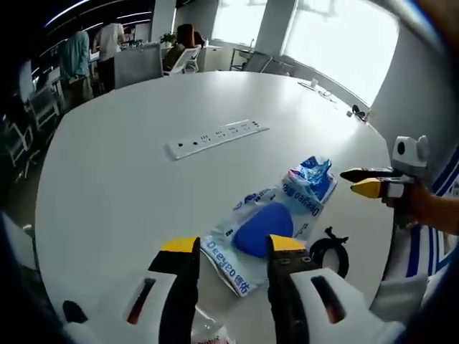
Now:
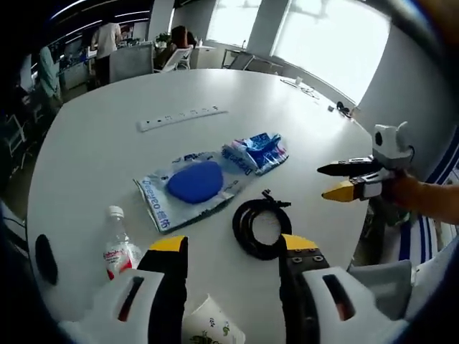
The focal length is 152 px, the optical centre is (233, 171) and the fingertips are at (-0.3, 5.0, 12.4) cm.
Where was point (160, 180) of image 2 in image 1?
[225, 236]
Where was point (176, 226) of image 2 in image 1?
[256, 287]
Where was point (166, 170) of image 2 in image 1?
[229, 222]
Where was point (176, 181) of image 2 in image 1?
[244, 235]
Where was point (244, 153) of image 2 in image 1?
[306, 187]
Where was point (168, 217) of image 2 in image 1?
[245, 280]
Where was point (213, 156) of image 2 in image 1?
[276, 195]
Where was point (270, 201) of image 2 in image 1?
[333, 239]
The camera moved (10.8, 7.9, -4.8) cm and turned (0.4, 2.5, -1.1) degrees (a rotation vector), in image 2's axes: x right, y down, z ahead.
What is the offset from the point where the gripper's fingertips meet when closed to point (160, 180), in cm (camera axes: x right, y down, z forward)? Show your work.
In image 1: (225, 236)
Lens distortion: too large to triangulate
Depth ≈ 24.9 cm
Right of the camera ≈ -13.2 cm
Down from the camera ≈ 1.6 cm
From the fingertips = (right, down, depth) - fingertips = (-13.2, 1.6, 24.9) - (-0.3, 5.0, 12.4) = (-12.9, -3.4, 12.5) cm
Between the fingers? no
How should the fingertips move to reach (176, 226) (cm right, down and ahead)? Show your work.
In image 1: (256, 287)
Lens distortion: too large to triangulate
Depth ≈ 21.0 cm
Right of the camera ≈ -8.7 cm
Down from the camera ≈ 8.4 cm
From the fingertips = (right, down, depth) - fingertips = (-8.7, 8.4, 21.0) - (-0.3, 5.0, 12.4) = (-8.4, 3.4, 8.6) cm
Between the fingers? no
